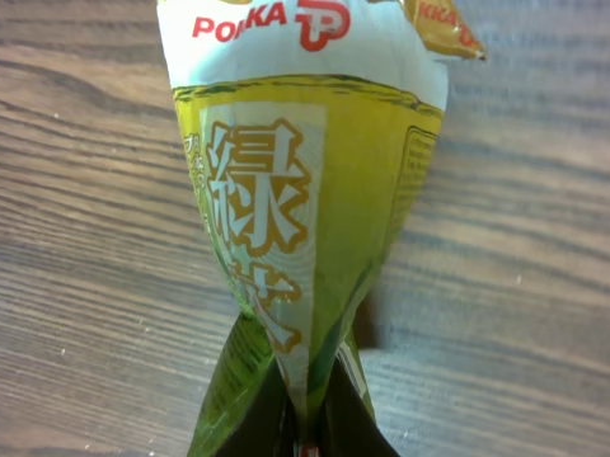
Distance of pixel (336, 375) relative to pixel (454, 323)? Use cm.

7.4 cm.

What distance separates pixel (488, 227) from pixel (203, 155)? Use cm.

9.0 cm.

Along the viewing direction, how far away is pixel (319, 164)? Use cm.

7.2 cm.

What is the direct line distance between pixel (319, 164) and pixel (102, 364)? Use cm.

14.9 cm.

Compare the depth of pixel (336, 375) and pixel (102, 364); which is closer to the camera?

Pixel (336, 375).

